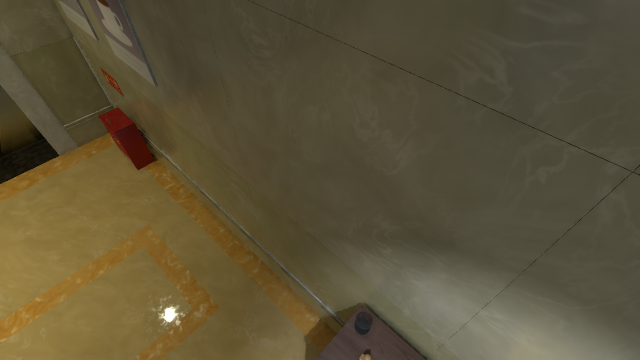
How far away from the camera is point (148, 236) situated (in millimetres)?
2977

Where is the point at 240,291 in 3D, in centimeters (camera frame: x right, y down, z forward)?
(-64.7, 90.7, 265.3)

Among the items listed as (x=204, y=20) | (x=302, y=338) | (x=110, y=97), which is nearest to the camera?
(x=204, y=20)

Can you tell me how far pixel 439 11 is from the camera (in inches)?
25.02

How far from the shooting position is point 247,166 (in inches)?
72.29

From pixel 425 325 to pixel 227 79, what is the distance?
1366 mm

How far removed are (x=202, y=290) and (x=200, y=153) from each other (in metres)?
1.14

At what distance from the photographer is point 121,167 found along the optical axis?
3528 mm

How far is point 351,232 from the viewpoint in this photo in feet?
4.61

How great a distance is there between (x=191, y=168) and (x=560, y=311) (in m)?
2.65

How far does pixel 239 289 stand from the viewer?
2.66 meters

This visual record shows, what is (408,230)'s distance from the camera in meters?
1.11

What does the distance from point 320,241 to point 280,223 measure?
37.7 centimetres

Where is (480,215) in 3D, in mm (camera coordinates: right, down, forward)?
(418, 93, 850)

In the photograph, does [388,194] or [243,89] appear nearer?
[388,194]

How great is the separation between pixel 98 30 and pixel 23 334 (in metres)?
2.33

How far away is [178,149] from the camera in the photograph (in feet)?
9.01

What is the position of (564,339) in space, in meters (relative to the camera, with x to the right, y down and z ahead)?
(0.665, 0.434, 0.888)

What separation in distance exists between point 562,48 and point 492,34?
0.11 metres

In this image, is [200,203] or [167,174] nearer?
[200,203]

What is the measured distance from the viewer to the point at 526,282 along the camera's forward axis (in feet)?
2.85

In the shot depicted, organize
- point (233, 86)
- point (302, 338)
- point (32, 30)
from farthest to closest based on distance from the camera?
point (32, 30), point (302, 338), point (233, 86)

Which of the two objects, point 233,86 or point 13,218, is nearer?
point 233,86
